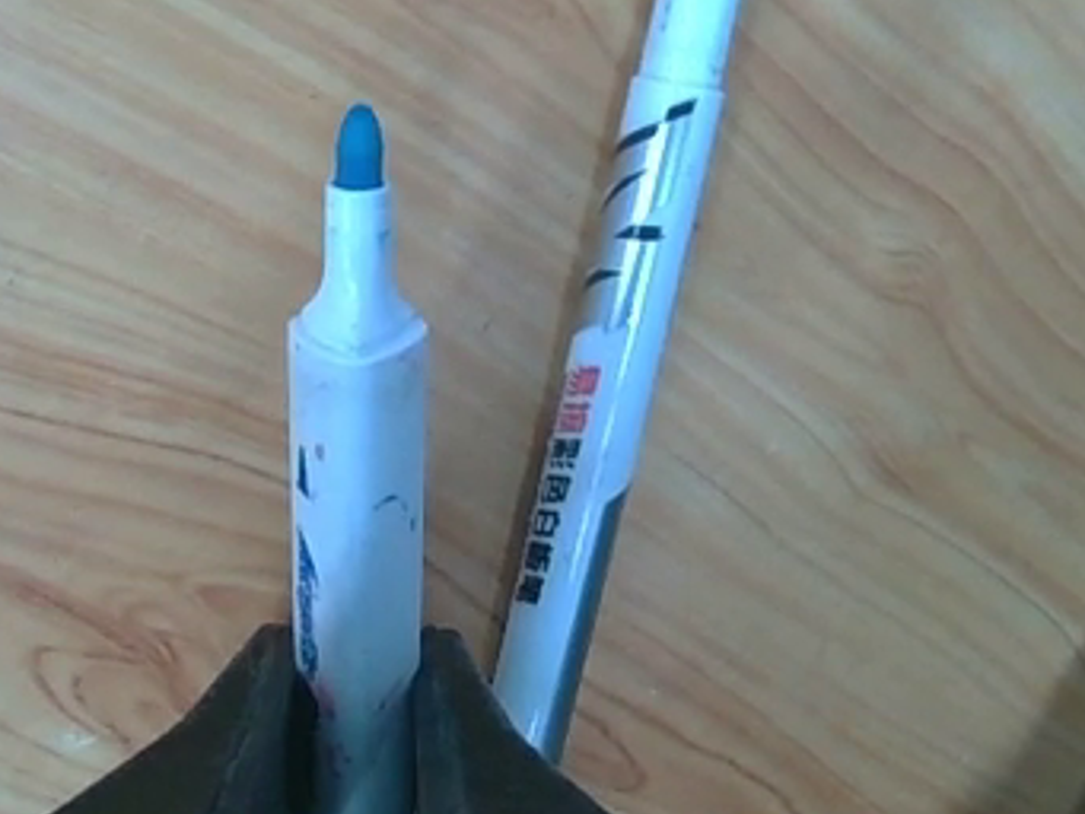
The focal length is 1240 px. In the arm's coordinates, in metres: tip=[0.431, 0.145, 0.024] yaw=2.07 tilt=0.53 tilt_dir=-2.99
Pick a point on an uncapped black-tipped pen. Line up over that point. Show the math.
Uncapped black-tipped pen: at (631, 284)
Where the gripper would land: (360, 660)
Offset right in the image ≈ 0.029 m
Offset up in the image ≈ 0.045 m
Image right, in the arm's axes = (cos(yaw), sin(yaw)) = (cos(2.07), sin(2.07)) = (-0.479, 0.878)
Image up, in the arm's axes = (-sin(yaw), cos(yaw)) = (-0.878, -0.479)
Move = offset right * image right + offset up * image up = 0.029 * (-0.479, 0.878) + 0.045 * (-0.878, -0.479) = (-0.053, 0.004) m
New position = tip + move = (0.431, 0.145) + (-0.053, 0.004) = (0.378, 0.149) m
Length of the move = sqrt((-0.053)^2 + 0.004^2) = 0.053 m
Lined up to begin with (within 0.02 m)? 0.053 >= 0.02, so no
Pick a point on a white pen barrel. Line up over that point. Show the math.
White pen barrel: at (354, 475)
Where the gripper would land: (360, 660)
Offset right in the image ≈ -0.004 m
Offset up in the image ≈ 0.034 m
Image right, in the arm's axes = (cos(yaw), sin(yaw)) = (cos(2.07), sin(2.07)) = (-0.479, 0.878)
Image up, in the arm's axes = (-sin(yaw), cos(yaw)) = (-0.878, -0.479)
Move = offset right * image right + offset up * image up = -0.004 * (-0.479, 0.878) + 0.034 * (-0.878, -0.479) = (-0.028, -0.020) m
New position = tip + move = (0.431, 0.145) + (-0.028, -0.020) = (0.403, 0.125) m
Length of the move = sqrt((-0.028)^2 + (-0.020)^2) = 0.034 m
Lined up to begin with (within 0.02 m)? 0.034 >= 0.02, so no
